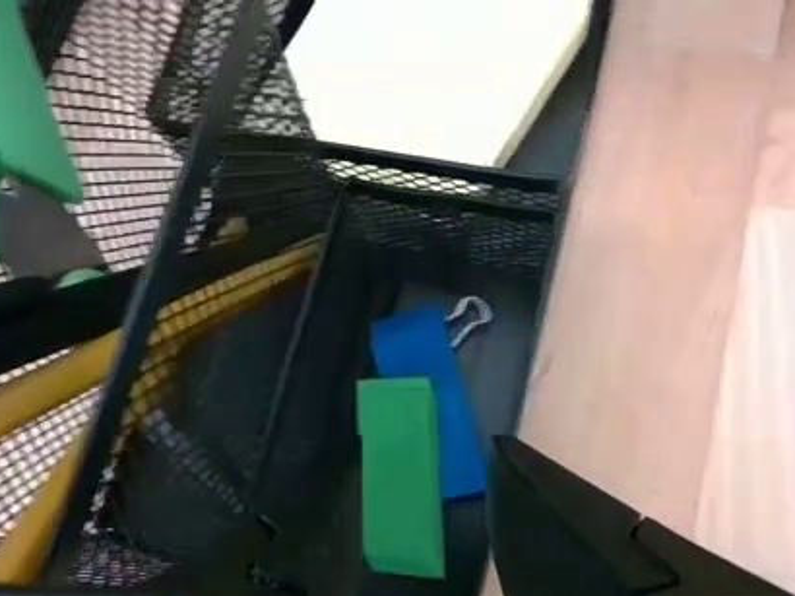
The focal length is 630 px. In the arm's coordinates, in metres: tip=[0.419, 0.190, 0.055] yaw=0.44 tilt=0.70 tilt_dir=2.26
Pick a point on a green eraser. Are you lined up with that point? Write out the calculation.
Green eraser: pixel (404, 515)
Where the gripper would land if it went straight down: (453, 500)
Gap right in the picture ≈ -0.012 m
Gap up in the picture ≈ -0.004 m
Picture right, in the arm's axes = (cos(yaw), sin(yaw)) = (cos(0.44), sin(0.44)) = (0.905, 0.426)
Picture up, in the arm's axes = (-sin(yaw), cos(yaw)) = (-0.426, 0.905)
Move = gap right * picture right + gap up * picture up = -0.012 * (0.905, 0.426) + (-0.004) * (-0.426, 0.905) = (-0.009, -0.009) m
Goal = tip + move = (0.419, 0.190) + (-0.009, -0.009) = (0.410, 0.181) m
Length of the move = sqrt((-0.009)^2 + (-0.009)^2) = 0.013 m
Lined up (within 0.02 m)? 0.013 < 0.02, so yes
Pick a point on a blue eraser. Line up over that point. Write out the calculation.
Blue eraser: pixel (412, 350)
Where the gripper would land if it went straight down: (453, 500)
Gap right in the picture ≈ -0.009 m
Gap up in the picture ≈ 0.040 m
Picture right, in the arm's axes = (cos(yaw), sin(yaw)) = (cos(0.44), sin(0.44)) = (0.905, 0.426)
Picture up, in the arm's axes = (-sin(yaw), cos(yaw)) = (-0.426, 0.905)
Move = gap right * picture right + gap up * picture up = -0.009 * (0.905, 0.426) + 0.040 * (-0.426, 0.905) = (-0.025, 0.032) m
Goal = tip + move = (0.419, 0.190) + (-0.025, 0.032) = (0.394, 0.222) m
Length of the move = sqrt((-0.025)^2 + 0.032^2) = 0.041 m
Lined up before moving (within 0.02 m)? 0.041 >= 0.02, so no
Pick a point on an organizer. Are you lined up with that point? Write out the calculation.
Organizer: pixel (282, 231)
Where the gripper would land if it went straight down: (453, 500)
Gap right in the picture ≈ -0.032 m
Gap up in the picture ≈ 0.055 m
Picture right, in the arm's axes = (cos(yaw), sin(yaw)) = (cos(0.44), sin(0.44)) = (0.905, 0.426)
Picture up, in the arm's axes = (-sin(yaw), cos(yaw)) = (-0.426, 0.905)
Move = gap right * picture right + gap up * picture up = -0.032 * (0.905, 0.426) + 0.055 * (-0.426, 0.905) = (-0.052, 0.036) m
Goal = tip + move = (0.419, 0.190) + (-0.052, 0.036) = (0.367, 0.226) m
Length of the move = sqrt((-0.052)^2 + 0.036^2) = 0.063 m
Lined up (within 0.02 m)? 0.063 >= 0.02, so no
